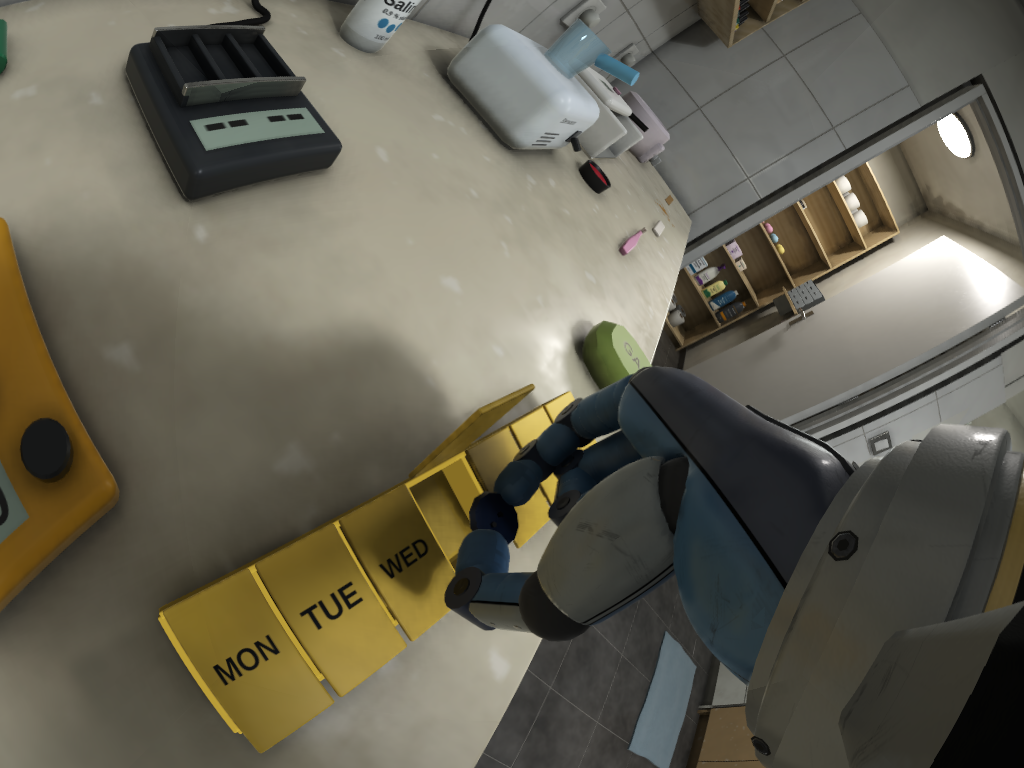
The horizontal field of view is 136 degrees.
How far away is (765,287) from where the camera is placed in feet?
9.524

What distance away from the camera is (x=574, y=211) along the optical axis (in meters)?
0.431

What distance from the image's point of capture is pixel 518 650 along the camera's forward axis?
0.167 metres

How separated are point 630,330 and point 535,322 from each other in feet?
0.499

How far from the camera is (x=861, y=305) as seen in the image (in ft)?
5.017

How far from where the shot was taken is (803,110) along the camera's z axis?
856 mm

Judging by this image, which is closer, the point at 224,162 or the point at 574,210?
the point at 224,162

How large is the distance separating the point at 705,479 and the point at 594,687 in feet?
5.282

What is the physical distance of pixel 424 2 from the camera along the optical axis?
36.8 cm

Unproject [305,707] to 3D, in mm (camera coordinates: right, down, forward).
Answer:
(-55, 87, 83)

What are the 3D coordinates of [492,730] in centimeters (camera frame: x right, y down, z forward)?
(-0.8, 14.5, 13.9)

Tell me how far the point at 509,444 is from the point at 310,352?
91mm

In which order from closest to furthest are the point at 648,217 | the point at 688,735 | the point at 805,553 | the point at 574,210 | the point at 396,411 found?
the point at 805,553
the point at 396,411
the point at 574,210
the point at 648,217
the point at 688,735

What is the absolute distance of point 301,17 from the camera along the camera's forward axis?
0.779 feet

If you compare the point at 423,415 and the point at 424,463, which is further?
the point at 423,415

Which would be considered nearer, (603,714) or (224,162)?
(224,162)

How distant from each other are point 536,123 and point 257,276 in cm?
30.8

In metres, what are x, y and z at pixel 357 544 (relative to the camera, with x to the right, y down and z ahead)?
(-0.046, 0.048, 0.117)

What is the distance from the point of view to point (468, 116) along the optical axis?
0.356 metres

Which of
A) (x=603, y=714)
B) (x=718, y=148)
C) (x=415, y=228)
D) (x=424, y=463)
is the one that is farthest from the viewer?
(x=603, y=714)

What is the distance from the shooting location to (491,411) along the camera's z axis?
0.391 feet

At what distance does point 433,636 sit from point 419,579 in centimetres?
3.8

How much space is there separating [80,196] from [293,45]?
214 millimetres
